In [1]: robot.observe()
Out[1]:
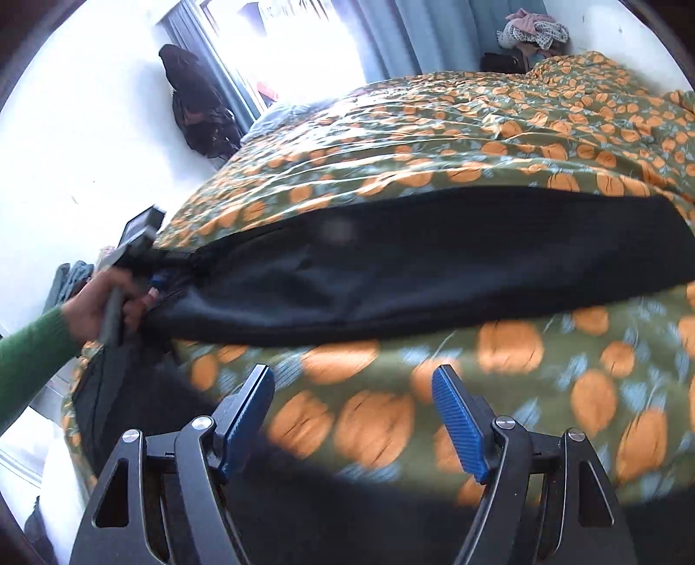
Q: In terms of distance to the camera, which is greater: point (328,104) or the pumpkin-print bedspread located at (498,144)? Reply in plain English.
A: Looks like point (328,104).
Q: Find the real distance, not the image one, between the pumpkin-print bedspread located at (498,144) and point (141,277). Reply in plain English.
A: Estimated: 54.6 centimeters.
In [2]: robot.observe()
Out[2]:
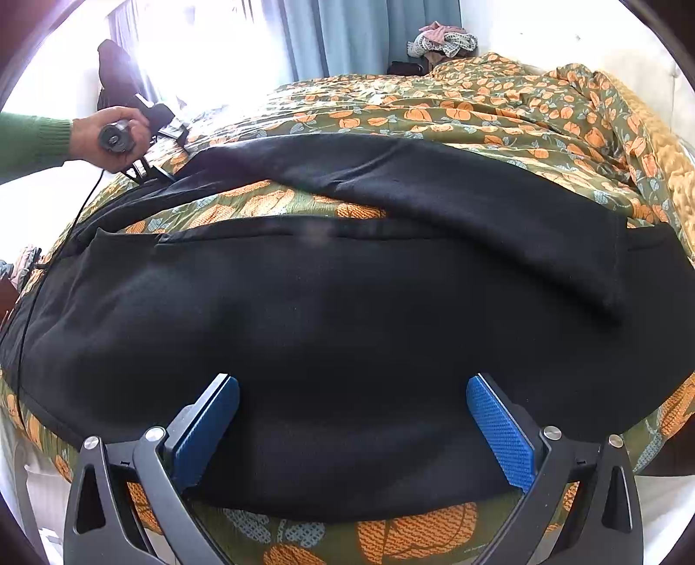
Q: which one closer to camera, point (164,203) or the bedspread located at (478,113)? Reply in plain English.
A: Point (164,203), it seems.
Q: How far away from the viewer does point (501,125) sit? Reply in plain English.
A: About 32.1 centimeters.
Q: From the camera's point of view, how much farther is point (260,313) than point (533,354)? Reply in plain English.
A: I'd say 2.4 centimeters.
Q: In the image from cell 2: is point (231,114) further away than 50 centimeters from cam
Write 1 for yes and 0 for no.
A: 1
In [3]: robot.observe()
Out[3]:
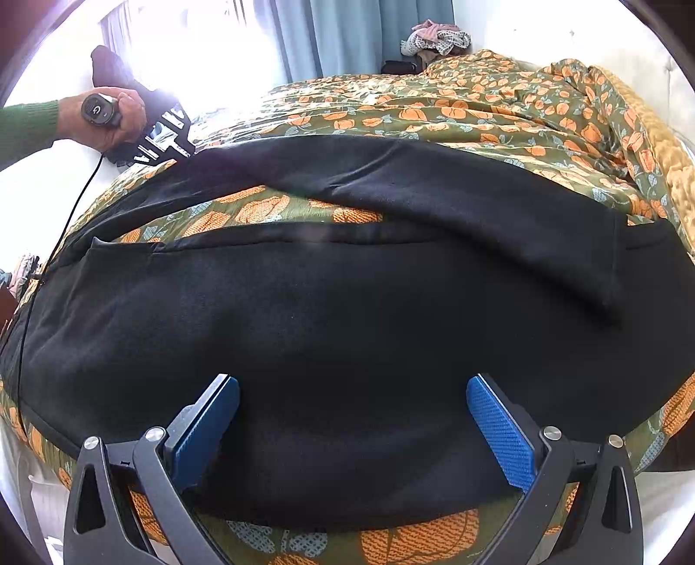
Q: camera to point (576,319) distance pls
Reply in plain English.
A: Estimated at 10.0 centimeters.
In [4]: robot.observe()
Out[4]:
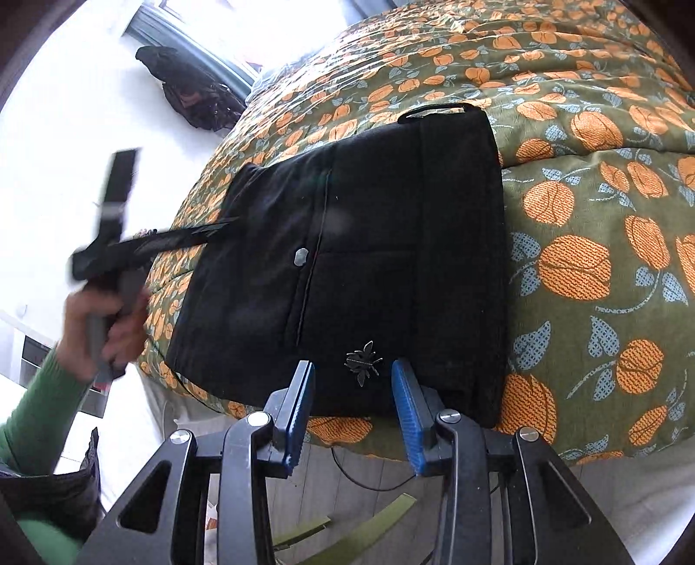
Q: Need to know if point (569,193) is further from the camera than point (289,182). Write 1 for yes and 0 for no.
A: 0
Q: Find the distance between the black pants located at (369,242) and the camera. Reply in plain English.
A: Looks like 14.2 centimeters.
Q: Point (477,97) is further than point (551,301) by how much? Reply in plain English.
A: The gap is 9.2 centimeters.
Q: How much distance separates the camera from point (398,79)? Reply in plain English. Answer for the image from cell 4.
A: The camera is 28.9 centimeters from point (398,79).
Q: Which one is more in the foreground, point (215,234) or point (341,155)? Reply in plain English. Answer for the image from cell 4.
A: Point (341,155) is the nearer one.
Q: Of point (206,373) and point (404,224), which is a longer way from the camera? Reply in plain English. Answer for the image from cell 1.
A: That's point (404,224).
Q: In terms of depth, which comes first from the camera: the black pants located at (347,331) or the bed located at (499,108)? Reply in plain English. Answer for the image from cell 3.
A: That would be the black pants.
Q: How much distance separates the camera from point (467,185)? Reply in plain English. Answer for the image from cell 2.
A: Somewhere near 16.4 centimeters.
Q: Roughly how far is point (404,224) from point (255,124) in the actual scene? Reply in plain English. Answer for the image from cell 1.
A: I'd say 133.9 centimeters.
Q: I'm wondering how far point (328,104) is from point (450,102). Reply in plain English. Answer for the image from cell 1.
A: I'd say 72.2 centimeters.
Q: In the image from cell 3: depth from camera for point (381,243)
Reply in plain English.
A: Point (381,243) sits about 14.1 centimeters away.
